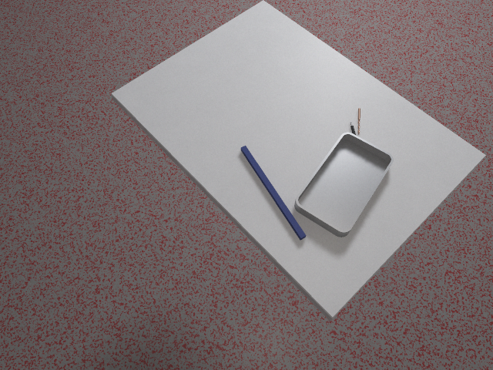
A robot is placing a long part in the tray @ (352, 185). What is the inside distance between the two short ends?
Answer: 226 mm.
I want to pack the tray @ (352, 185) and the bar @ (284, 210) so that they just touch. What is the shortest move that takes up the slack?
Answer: 17 mm.
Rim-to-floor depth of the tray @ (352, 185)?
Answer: 22 mm.
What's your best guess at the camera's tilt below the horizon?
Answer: 61°.
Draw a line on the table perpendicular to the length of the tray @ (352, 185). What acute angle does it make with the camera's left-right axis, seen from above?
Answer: 35°.
